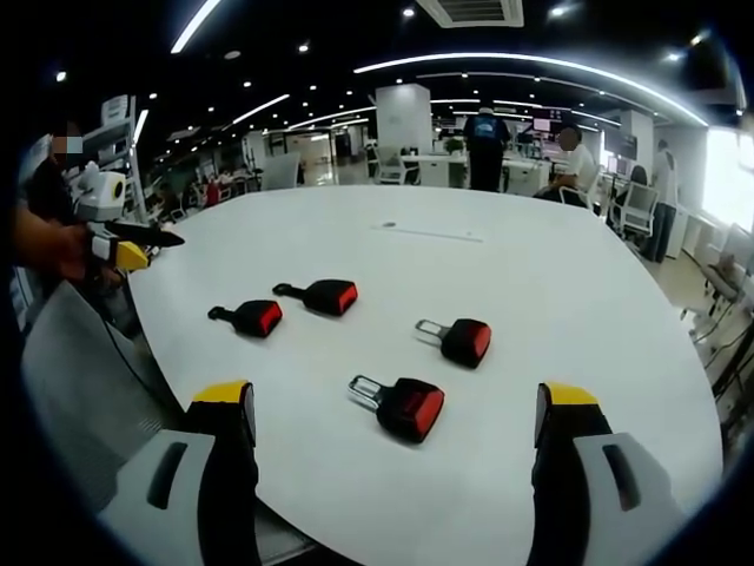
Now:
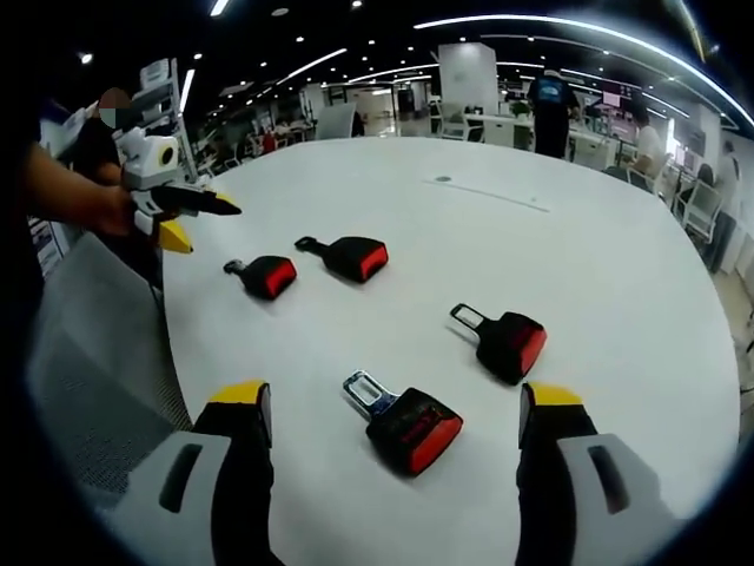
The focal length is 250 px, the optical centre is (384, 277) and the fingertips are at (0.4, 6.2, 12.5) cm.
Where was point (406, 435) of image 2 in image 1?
[407, 408]
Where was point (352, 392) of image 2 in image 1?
[357, 389]
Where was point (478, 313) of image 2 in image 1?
[437, 324]
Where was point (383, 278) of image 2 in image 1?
[356, 310]
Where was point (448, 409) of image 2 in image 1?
[432, 386]
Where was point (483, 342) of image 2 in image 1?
[444, 343]
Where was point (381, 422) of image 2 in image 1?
[386, 404]
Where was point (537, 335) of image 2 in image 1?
[483, 330]
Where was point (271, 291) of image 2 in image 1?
[264, 329]
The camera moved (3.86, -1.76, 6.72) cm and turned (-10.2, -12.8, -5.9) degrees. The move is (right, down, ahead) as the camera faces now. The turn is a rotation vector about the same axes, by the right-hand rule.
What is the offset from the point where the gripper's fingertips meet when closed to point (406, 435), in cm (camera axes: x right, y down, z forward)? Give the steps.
Match in image 1: (407, 408)
Lens distortion: too large to triangulate
Estimated depth ≈ 12.6 cm
Right of the camera ≈ 1.3 cm
Down from the camera ≈ 9.4 cm
Offset = (right, down, depth) - fingertips = (1.3, 9.4, 12.6) - (0.4, 6.2, 12.5) = (0.9, 3.2, 0.1) cm
Would closing now pinch that exact spot? no
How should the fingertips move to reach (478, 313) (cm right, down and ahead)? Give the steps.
Match in image 1: (437, 324)
Lens distortion: small
Without the rotation = (437, 324) rotated by (10.2, 12.8, 5.9) degrees = (494, 289)
Parallax in y = 289 - 313 = -24 px
Pixels from centre = 289 - 277 = 12 px
Depth = (focal length * move down - pixels from centre * move ahead) / parallax = (250 * (-1.76) - 12 * 6.72) / (-24) = (-440 - 80.64) / (-24) = -520.64 / (-24) = 21.7 cm
Right of the camera ≈ 8.7 cm
Down from the camera ≈ 3.3 cm
Offset = (right, down, depth) - fingertips = (8.7, 3.3, 21.7) - (0.4, 6.2, 12.5) = (8.3, -2.9, 9.2) cm
Would closing now pinch that exact spot? no
